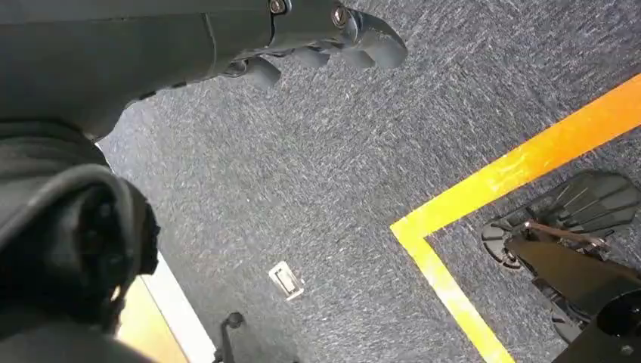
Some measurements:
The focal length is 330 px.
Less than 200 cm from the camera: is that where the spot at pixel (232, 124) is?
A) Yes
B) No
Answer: A
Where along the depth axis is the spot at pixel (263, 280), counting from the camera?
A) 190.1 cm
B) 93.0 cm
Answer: B
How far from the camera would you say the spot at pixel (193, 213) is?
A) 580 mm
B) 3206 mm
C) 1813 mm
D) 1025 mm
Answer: D
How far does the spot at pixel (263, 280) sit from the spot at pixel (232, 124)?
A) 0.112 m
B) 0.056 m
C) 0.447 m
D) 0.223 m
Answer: C
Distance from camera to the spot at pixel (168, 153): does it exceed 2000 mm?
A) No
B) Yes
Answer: A
